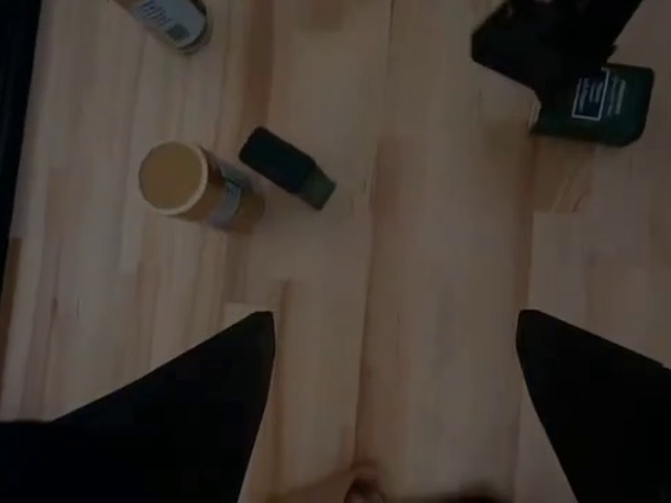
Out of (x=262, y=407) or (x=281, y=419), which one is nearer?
(x=262, y=407)

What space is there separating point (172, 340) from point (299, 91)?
27.1 cm

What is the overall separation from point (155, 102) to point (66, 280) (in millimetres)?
205

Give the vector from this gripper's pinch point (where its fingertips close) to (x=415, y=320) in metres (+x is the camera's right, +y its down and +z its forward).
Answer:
(0.056, 0.041, 0.288)

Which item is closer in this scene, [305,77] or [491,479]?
[491,479]

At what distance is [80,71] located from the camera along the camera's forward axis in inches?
19.47

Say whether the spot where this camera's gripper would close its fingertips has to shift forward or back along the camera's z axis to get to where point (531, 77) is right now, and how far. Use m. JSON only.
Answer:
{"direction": "forward", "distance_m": 0.110}

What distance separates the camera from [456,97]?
40.5 cm

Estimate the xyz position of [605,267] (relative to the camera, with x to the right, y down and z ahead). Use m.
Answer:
(0.226, 0.014, 0.366)

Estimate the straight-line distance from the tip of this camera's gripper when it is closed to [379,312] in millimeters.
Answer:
299

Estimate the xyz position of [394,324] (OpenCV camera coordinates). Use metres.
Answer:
(0.053, 0.065, 0.401)

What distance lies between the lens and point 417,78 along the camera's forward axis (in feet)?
1.358

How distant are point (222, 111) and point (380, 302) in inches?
9.62

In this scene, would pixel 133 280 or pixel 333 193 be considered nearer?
pixel 333 193

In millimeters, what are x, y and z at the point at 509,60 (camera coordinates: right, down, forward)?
(87, -95, 221)

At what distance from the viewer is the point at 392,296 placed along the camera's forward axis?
1.323 ft

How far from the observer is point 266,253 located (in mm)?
432

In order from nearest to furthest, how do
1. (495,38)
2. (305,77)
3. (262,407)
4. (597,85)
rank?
(262,407) < (495,38) < (597,85) < (305,77)

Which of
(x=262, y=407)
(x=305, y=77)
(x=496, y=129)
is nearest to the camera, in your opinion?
(x=262, y=407)

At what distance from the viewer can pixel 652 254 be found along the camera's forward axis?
359mm

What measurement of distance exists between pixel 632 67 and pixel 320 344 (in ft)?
1.136

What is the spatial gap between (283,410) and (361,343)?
0.096 meters

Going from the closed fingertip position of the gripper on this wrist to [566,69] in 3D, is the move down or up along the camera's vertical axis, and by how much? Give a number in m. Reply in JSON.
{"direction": "up", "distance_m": 0.108}

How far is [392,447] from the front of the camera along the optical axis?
393 mm

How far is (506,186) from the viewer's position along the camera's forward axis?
1.275 feet

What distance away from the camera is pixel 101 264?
1.543 feet

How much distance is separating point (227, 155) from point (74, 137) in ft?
0.577
